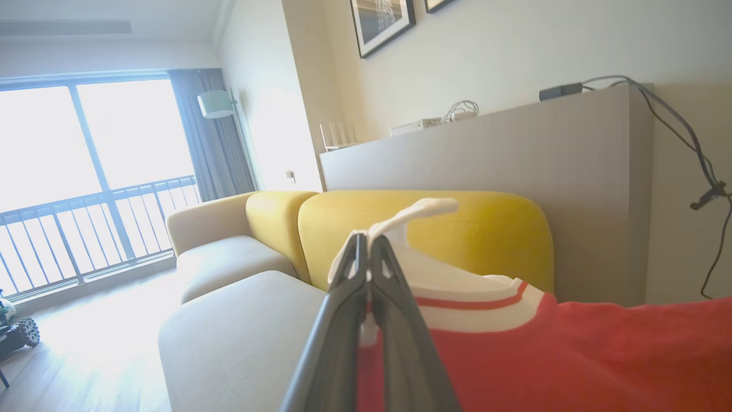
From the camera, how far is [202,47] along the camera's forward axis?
9.869ft

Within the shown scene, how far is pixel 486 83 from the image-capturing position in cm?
107.3

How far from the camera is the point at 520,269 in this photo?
2.218 ft

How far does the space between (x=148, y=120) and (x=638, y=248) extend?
3.963m

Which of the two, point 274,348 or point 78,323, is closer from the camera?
point 274,348

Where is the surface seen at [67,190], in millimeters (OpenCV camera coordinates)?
(-2954, -276, 2619)

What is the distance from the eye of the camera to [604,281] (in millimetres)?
691

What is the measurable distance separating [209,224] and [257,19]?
164.2 centimetres

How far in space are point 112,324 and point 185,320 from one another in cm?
148.3

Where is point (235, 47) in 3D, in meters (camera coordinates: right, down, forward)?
(-1.203, -1.579, 2.521)

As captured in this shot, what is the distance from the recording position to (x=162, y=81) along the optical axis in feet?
9.763

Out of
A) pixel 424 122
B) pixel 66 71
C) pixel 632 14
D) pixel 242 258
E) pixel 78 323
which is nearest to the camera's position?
pixel 632 14

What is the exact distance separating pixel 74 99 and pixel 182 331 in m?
3.180

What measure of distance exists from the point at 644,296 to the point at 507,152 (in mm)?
612

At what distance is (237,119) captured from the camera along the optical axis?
3111 millimetres

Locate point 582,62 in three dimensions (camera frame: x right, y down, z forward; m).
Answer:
(0.653, -0.475, 0.818)

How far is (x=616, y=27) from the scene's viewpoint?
732 mm

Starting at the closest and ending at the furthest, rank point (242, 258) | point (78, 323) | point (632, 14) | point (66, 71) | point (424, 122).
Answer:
point (632, 14), point (424, 122), point (242, 258), point (78, 323), point (66, 71)

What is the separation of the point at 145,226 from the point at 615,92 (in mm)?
3831

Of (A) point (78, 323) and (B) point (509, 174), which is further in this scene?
(A) point (78, 323)

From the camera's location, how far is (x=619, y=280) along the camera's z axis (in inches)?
26.18

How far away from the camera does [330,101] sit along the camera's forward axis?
180.4 centimetres

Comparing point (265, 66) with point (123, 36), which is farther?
point (123, 36)
